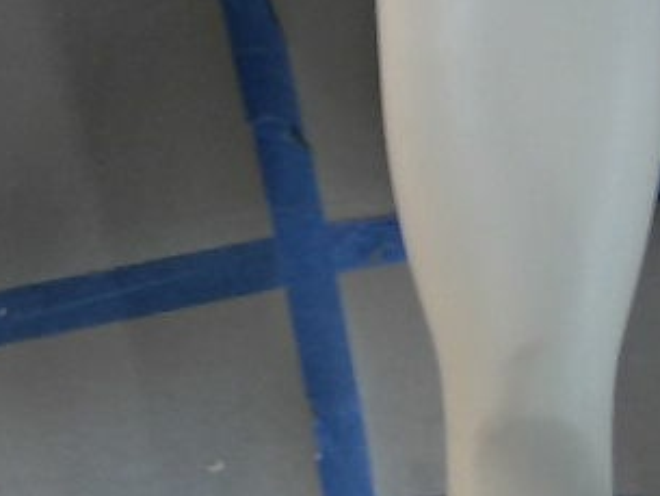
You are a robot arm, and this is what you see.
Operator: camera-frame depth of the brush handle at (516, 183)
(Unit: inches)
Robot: 5.0 in
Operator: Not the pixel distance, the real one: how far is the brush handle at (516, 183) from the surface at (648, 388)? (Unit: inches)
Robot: 3.4 in
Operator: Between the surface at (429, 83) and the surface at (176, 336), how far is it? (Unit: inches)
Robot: 3.5 in
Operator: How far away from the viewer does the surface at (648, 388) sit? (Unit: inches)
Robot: 7.7 in
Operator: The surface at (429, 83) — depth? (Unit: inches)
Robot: 5.0 in
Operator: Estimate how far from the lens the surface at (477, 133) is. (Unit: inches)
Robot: 5.0 in
